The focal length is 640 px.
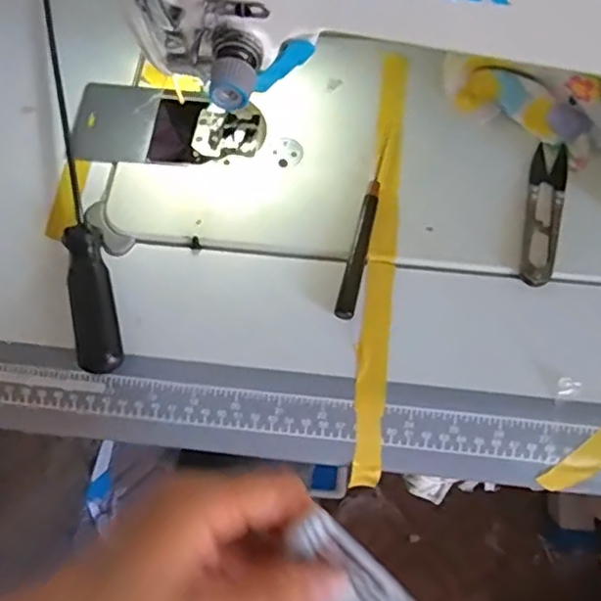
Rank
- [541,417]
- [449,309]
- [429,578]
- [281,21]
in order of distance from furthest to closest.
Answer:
[429,578]
[449,309]
[541,417]
[281,21]

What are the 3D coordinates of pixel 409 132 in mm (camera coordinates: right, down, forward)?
(74, -114, 436)

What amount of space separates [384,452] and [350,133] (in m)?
0.212

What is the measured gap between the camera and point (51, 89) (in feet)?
1.505

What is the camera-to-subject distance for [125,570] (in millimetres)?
239

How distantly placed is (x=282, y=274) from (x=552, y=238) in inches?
6.67

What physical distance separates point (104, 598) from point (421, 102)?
35.7 centimetres

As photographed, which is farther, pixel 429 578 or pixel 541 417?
pixel 429 578

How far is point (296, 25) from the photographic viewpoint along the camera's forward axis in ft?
0.996

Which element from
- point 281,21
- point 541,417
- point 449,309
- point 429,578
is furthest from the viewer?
point 429,578

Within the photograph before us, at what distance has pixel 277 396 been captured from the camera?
37.8 cm

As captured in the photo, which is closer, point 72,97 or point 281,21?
point 281,21

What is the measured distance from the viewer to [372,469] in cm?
38.4

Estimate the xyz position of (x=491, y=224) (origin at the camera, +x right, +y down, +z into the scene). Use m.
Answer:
(0.121, -0.048, 0.409)

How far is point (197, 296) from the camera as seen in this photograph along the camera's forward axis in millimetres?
398

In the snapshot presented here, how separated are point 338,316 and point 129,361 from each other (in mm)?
127

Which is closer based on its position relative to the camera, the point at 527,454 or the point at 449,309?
the point at 527,454

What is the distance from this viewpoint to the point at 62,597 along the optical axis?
0.236m

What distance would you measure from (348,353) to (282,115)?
17.7 centimetres

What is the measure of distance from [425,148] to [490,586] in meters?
0.843

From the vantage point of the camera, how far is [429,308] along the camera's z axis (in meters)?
0.419

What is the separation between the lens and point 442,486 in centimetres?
59.6

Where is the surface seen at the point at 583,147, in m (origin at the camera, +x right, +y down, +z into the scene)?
(0.188, -0.102, 0.427)
